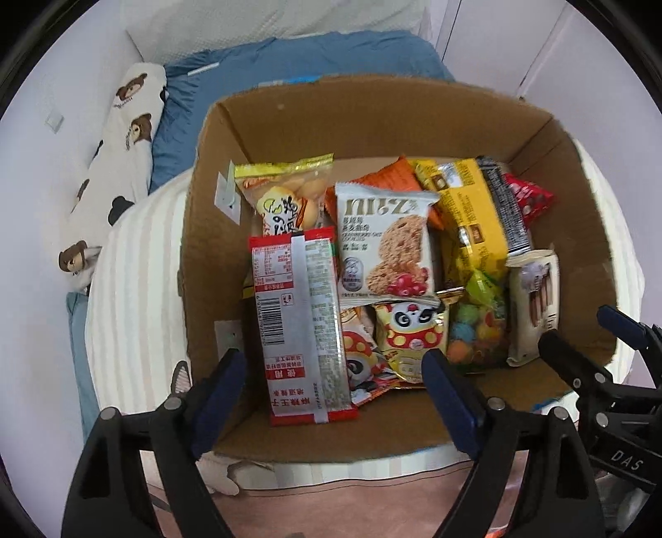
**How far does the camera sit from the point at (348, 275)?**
0.184 meters

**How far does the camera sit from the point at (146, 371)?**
0.211 meters

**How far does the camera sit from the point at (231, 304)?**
0.181 meters

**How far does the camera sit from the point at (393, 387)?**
0.190 meters

